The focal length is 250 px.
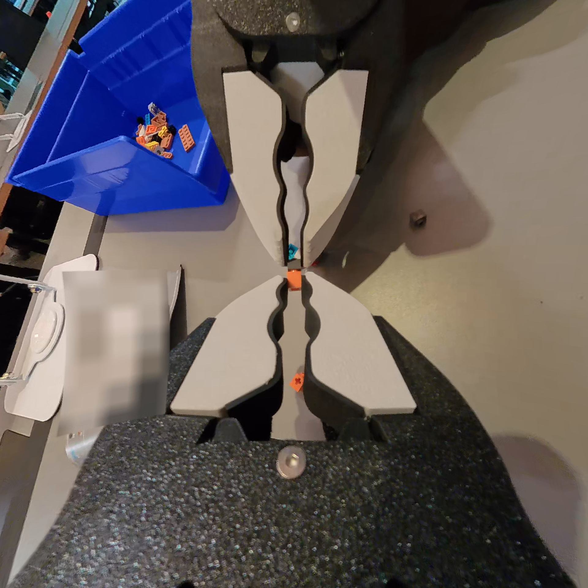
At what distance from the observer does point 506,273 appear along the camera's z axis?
138 mm

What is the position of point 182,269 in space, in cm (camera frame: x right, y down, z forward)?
(-12.2, -2.7, 26.9)

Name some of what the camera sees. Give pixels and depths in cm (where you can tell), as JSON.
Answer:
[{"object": "grey table", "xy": [477, 334], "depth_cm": 13.7}, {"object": "small orange brick", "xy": [293, 279]}, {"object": "blue bin", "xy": [127, 184], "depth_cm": 25.6}]

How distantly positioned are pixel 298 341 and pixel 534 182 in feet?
0.57

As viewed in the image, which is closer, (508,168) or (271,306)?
(271,306)

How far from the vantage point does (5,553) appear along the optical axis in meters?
0.28

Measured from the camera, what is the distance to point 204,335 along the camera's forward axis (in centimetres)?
8.6

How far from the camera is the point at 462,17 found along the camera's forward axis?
194 mm

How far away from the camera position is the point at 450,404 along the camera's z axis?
64mm

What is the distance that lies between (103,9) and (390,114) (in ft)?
9.51

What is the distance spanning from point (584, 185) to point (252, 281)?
0.715 feet

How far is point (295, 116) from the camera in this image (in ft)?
0.46

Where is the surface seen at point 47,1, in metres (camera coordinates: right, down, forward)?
(-3.312, -3.924, 3.308)

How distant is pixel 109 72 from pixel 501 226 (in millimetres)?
519

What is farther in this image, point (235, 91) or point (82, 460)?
point (82, 460)

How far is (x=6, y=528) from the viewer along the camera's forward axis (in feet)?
0.94

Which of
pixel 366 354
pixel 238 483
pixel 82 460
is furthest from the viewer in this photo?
pixel 82 460

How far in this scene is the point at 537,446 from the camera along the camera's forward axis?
115 mm
